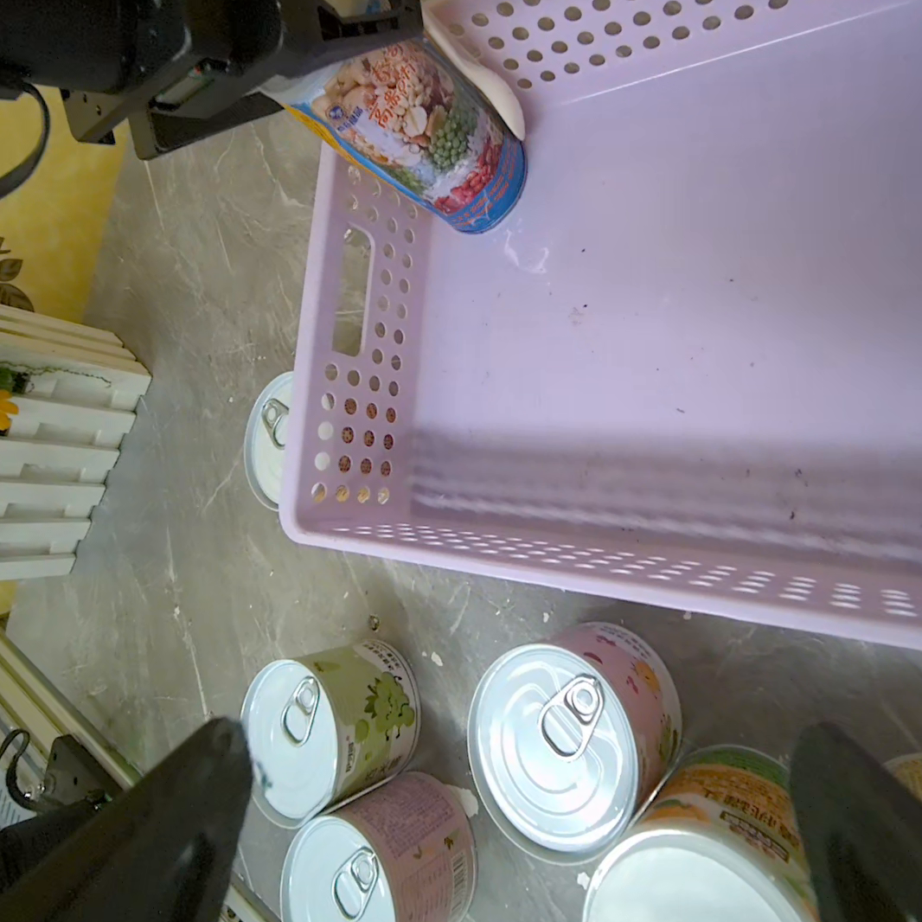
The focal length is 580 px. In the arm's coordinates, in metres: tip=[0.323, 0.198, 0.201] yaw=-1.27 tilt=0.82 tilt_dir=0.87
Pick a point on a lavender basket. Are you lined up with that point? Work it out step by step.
Lavender basket: at (739, 609)
Where the gripper would land if lowered vertically: (729, 623)
Error right in the image ~ 0.017 m
Error up in the image ~ 0.012 m
Image right, in the arm's axes = (cos(yaw), sin(yaw)) = (cos(-1.27), sin(-1.27)) = (0.296, -0.955)
Image up, in the arm's axes = (-sin(yaw), cos(yaw)) = (0.955, 0.296)
Move = error right * image right + error up * image up = 0.017 * (0.296, -0.955) + 0.012 * (0.955, 0.296) = (0.016, -0.013) m
Target = tip + move = (0.323, 0.198) + (0.016, -0.013) = (0.339, 0.185) m
Distance to move = sqrt(0.016**2 + (-0.013)**2) = 0.021 m
Lined up (within 0.02 m)? 0.021 >= 0.02, so no
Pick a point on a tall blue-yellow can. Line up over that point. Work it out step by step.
Tall blue-yellow can: at (432, 138)
Where the gripper would land if lowered vertically: (729, 623)
Error right in the image ~ -0.109 m
Error up in the image ~ 0.214 m
Image right, in the arm's axes = (cos(yaw), sin(yaw)) = (cos(-1.27), sin(-1.27)) = (0.296, -0.955)
Image up, in the arm's axes = (-sin(yaw), cos(yaw)) = (0.955, 0.296)
Move = error right * image right + error up * image up = -0.109 * (0.296, -0.955) + 0.214 * (0.955, 0.296) = (0.172, 0.167) m
Target = tip + move = (0.323, 0.198) + (0.172, 0.167) = (0.495, 0.365) m
Distance to move = sqrt(0.172**2 + 0.167**2) = 0.240 m
Lined up before the move (within 0.02 m)? 0.240 >= 0.02, so no
